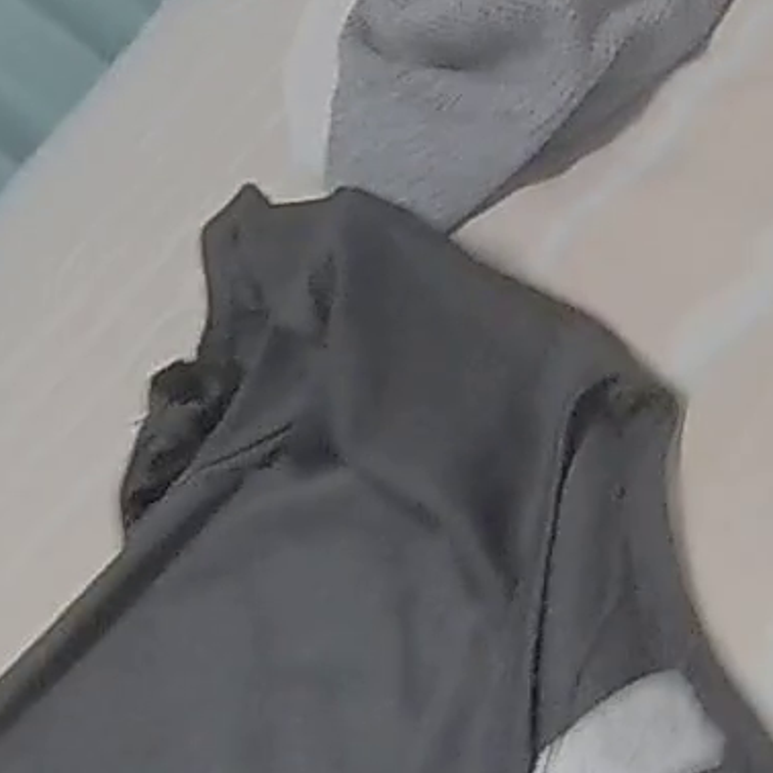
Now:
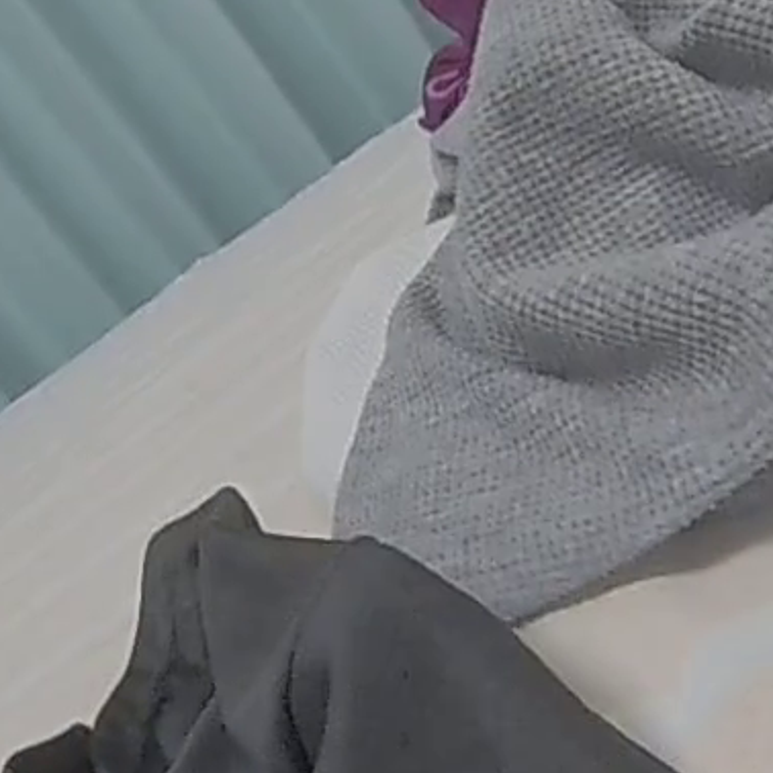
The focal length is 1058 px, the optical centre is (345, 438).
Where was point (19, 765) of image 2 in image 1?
[157, 384]
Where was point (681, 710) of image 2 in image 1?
[539, 259]
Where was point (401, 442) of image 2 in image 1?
[359, 128]
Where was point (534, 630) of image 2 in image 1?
[466, 231]
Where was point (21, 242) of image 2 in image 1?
out of view
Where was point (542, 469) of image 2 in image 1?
[449, 130]
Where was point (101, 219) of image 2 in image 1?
out of view
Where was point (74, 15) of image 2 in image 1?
out of view
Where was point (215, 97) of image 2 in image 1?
out of view
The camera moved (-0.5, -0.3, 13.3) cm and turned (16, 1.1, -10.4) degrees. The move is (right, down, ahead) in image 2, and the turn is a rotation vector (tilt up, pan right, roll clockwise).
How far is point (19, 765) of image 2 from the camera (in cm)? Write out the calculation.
In image 1: (157, 384)
Lens distortion: too large to triangulate
Depth ≈ 23.5 cm
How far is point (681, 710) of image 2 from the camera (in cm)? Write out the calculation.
In image 1: (539, 259)
Lens distortion: too large to triangulate
Depth ≈ 17.5 cm
